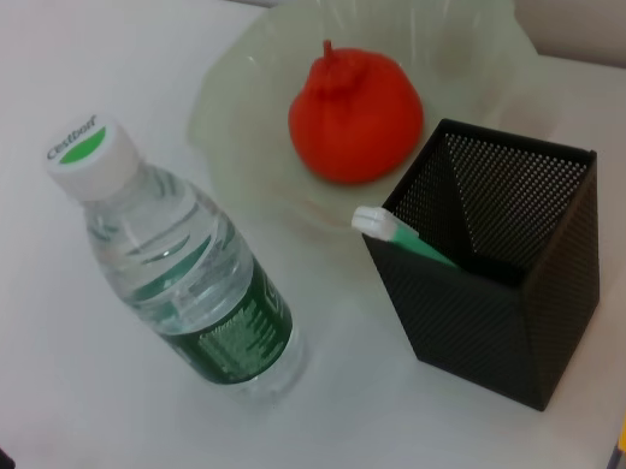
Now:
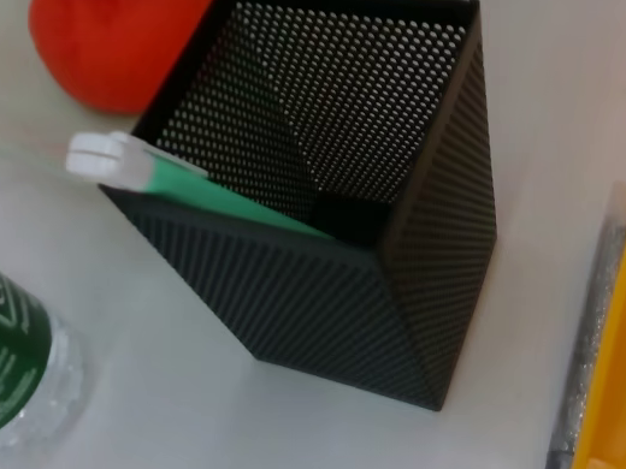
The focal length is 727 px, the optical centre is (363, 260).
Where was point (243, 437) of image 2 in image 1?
[405, 410]
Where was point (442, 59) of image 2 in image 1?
[571, 181]
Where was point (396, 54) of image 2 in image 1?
[542, 174]
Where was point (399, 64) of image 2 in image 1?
[543, 180]
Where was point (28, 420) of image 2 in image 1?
[267, 377]
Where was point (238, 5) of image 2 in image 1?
[446, 134]
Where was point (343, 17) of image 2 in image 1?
[511, 150]
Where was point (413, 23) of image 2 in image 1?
[554, 159]
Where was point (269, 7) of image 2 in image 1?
[465, 138]
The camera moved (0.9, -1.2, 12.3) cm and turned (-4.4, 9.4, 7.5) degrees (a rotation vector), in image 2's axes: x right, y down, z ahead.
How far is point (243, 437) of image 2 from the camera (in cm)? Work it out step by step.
Match in image 1: (405, 410)
Lens distortion: small
With the camera's turn undone = (405, 410) rotated by (4.4, -9.4, -7.5) degrees = (301, 354)
Parallax in y = 354 − 437 = -83 px
Pixels from centre = 354 − 260 = 94 px
Depth = (focal length × move down − pixels from centre × move ahead) / parallax = (727 × (-1.2) − 94 × 12.3) / (-83) = (-872.4 − 1156.2) / (-83) = -2028.6 / (-83) = 24.4 cm
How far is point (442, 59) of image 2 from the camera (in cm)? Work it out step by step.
Match in image 1: (571, 181)
Lens distortion: small
With the camera's turn undone = (571, 181) rotated by (4.4, -9.4, -7.5) degrees = (433, 109)
Parallax in y = 109 − 59 = 50 px
Pixels from centre = 109 − 260 = -151 px
Depth = (focal length × move down − pixels from centre × move ahead) / parallax = (727 × (-1.2) − (-151) × 12.3) / 50 = (-872.4 − (-1857.3)) / 50 = 984.9 / 50 = 19.7 cm
